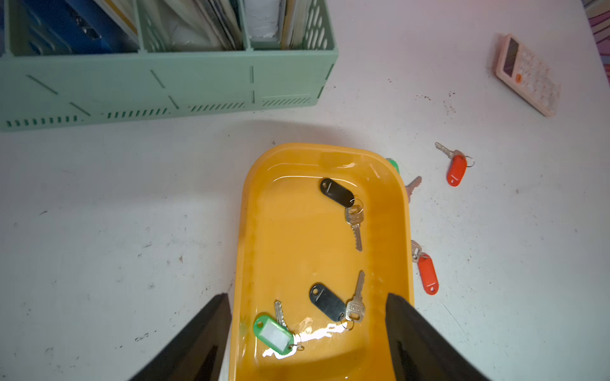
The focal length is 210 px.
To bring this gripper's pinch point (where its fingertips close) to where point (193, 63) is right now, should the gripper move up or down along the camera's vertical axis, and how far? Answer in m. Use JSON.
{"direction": "up", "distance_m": 0.145}

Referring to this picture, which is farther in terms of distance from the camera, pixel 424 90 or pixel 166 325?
pixel 424 90

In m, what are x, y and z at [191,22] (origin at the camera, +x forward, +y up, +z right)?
(0.182, 0.132, -0.097)

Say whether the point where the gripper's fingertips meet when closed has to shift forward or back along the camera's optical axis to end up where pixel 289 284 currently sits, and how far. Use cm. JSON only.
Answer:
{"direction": "forward", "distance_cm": 14.5}

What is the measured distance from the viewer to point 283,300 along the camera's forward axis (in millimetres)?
236

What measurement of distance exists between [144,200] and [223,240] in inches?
3.57

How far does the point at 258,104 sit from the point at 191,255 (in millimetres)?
174

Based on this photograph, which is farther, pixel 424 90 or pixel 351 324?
pixel 424 90

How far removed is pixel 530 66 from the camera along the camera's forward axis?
36.8cm

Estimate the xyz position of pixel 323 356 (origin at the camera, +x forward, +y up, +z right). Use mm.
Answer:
(236, -176, 20)

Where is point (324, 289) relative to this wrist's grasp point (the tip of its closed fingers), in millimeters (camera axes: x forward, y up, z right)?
(149, -59, 22)

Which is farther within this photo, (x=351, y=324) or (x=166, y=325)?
(x=351, y=324)

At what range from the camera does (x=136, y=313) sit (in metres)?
0.208

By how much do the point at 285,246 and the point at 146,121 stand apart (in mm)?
202

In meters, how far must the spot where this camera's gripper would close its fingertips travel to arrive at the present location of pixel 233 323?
0.111

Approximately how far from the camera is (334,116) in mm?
288

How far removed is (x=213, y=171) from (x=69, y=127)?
0.482 ft

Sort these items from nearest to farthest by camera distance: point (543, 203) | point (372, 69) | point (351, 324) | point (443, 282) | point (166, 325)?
point (166, 325)
point (351, 324)
point (443, 282)
point (372, 69)
point (543, 203)

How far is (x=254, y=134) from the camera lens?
0.260 metres

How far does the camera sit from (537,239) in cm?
33.0

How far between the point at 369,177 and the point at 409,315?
18.4 centimetres

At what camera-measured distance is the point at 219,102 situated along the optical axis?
234 mm

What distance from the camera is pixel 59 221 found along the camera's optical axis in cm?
20.7

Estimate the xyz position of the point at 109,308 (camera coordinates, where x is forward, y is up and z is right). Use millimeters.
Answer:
(204, -109, -189)

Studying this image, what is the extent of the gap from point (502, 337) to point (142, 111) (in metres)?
0.517

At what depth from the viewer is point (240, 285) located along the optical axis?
0.178m

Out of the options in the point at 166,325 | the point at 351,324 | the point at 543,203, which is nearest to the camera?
the point at 166,325
